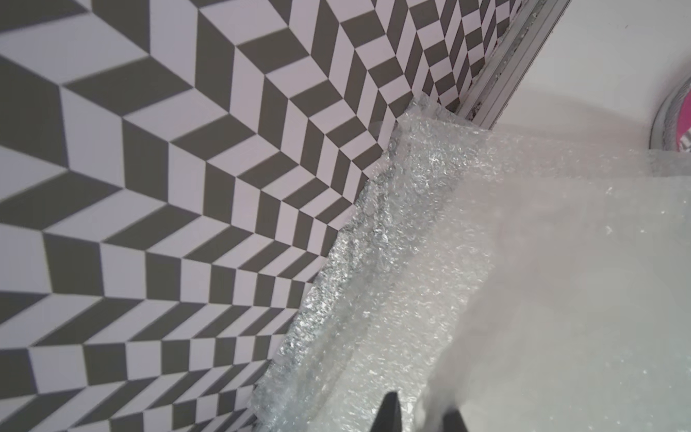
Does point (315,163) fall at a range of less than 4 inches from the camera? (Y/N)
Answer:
N
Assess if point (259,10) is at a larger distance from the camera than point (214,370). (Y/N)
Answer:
N
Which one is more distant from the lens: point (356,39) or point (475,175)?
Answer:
Point (475,175)
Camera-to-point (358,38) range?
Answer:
8.8 inches
